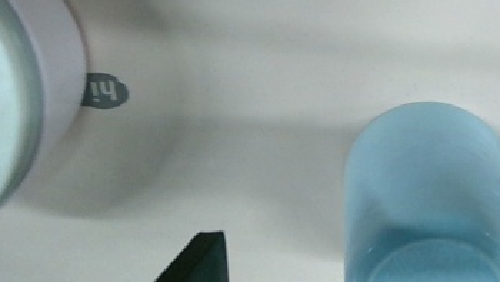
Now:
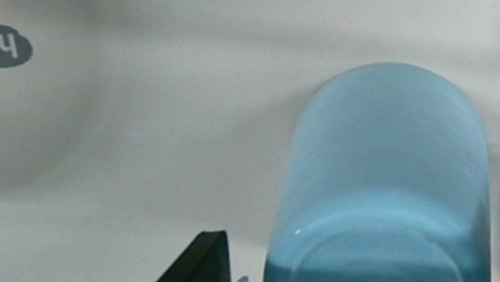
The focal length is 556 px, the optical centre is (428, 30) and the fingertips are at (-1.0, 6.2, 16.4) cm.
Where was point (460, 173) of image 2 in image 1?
[492, 196]
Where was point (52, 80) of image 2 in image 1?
[144, 119]
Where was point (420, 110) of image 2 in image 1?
[458, 144]
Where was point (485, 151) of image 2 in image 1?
out of view
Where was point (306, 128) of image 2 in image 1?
[363, 158]
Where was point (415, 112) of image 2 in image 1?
[454, 146]
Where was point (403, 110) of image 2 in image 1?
[445, 145]
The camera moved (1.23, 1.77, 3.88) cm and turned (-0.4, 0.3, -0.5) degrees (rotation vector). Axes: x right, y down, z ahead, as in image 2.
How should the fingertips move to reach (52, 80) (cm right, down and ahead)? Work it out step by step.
Same point in image 1: (144, 119)
Lens distortion: small
Without the rotation = (144, 119) rotated by (0.4, -0.3, 0.5) degrees = (140, 113)
Shift in x = 140 - 52 = 88 px
Pixels from centre = 140 - 428 = -288 px
Depth = (focal length * move right - pixels from centre * move ahead) / shift = (556 * 1.23 - (-288) * 3.88) / 88 = (683.88 - (-1117.44)) / 88 = 1801.32 / 88 = 20.5 cm
Right of the camera: about -14.1 cm
Down from the camera: about 1.9 cm
From the fingertips = (right, down, depth) - fingertips = (-14.1, 1.9, 20.5) - (-1.0, 6.2, 16.4) = (-13.1, -4.3, 4.1) cm
Would closing now pinch that exact spot? no
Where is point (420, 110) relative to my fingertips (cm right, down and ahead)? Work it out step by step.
Same point in image 1: (458, 144)
Lens distortion: small
Without the rotation = (458, 144) rotated by (0.4, -0.3, 0.5) degrees = (454, 140)
Shift in x = 454 - 420 = 34 px
Pixels from centre = 454 - 428 = 26 px
Depth = (focal length * move right - pixels from centre * move ahead) / shift = (556 * 1.23 - 26 * 3.88) / 34 = (683.88 - 100.88) / 34 = 583 / 34 = 17.1 cm
Right of the camera = (x - centre x) * depth / focal length = (420 - 428) * 17.1 / 556 = -0.2 cm
Down from the camera = (y - centre y) * depth / focal length = (110 - 30) * 17.1 / 556 = 2.5 cm
From the fingertips = (right, down, depth) - fingertips = (-0.2, 2.5, 17.1) - (-1.0, 6.2, 16.4) = (0.8, -3.7, 0.7) cm
Would closing now pinch that exact spot? no
